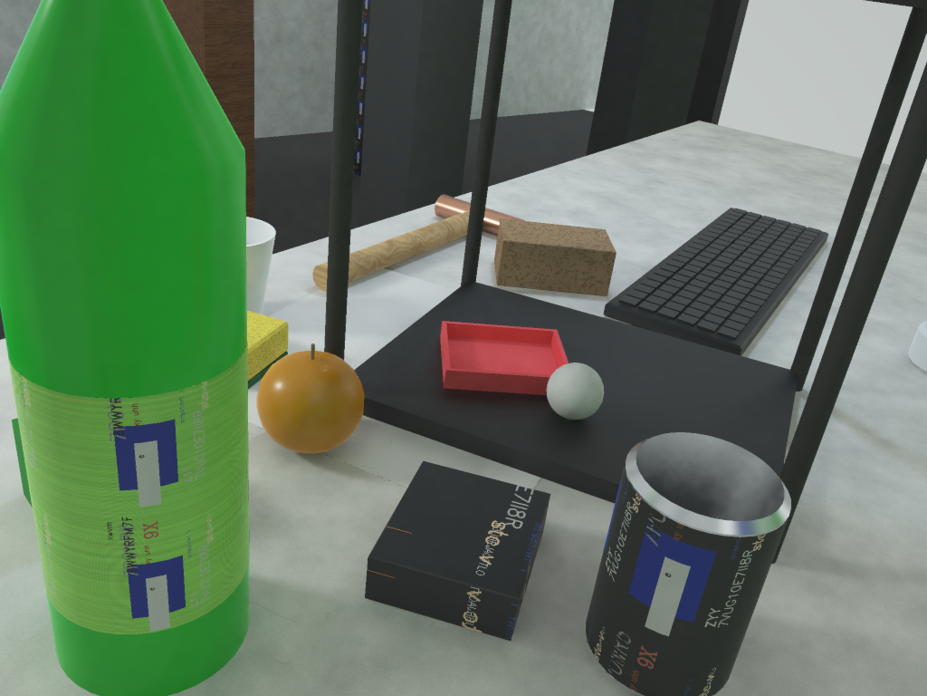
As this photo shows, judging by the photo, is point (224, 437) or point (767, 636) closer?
point (224, 437)

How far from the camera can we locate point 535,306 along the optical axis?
74.7 cm

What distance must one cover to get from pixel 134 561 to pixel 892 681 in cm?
37.1

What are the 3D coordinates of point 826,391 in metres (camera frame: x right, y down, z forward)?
(0.192, 0.023, 0.436)

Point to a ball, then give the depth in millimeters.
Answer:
(575, 391), 558 millimeters

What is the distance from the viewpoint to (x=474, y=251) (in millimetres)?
765

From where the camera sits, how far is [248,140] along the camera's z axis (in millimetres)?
2596

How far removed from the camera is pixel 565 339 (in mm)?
695

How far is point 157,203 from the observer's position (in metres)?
0.266

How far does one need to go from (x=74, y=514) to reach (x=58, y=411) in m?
0.046

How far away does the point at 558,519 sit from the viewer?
0.505 meters

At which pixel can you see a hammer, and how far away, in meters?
(415, 240), 0.844 meters

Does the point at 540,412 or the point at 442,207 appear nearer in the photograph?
the point at 540,412

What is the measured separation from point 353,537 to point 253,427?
0.129 metres

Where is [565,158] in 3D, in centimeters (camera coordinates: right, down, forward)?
(50.9, -94.7, 412.4)

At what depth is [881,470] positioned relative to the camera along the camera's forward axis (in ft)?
1.957

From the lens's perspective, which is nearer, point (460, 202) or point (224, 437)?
point (224, 437)

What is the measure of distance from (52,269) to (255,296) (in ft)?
1.320

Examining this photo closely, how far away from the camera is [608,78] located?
7.809ft
